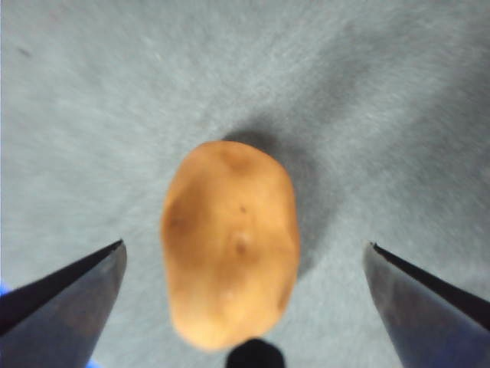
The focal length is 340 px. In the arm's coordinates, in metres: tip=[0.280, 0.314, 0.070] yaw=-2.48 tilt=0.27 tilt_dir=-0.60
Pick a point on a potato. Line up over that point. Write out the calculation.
Potato: at (230, 241)
Going straight down, the gripper lands at: (251, 248)
Gap right in the picture ≈ -0.008 m
Gap up in the picture ≈ 0.003 m
Picture right, in the arm's axes = (cos(yaw), sin(yaw)) = (cos(-2.48), sin(-2.48)) = (-0.789, -0.614)
Picture up, in the arm's axes = (-sin(yaw), cos(yaw)) = (0.614, -0.789)
Move = gap right × picture right + gap up × picture up = -0.008 × (-0.789, -0.614) + 0.003 × (0.614, -0.789) = (0.008, 0.003) m
Target = tip + move = (0.280, 0.314) + (0.008, 0.003) = (0.288, 0.317) m
Distance to move = √(0.008² + 0.003²) = 0.009 m
Lined up to begin with (within 0.02 m)? 0.009 < 0.02, so yes
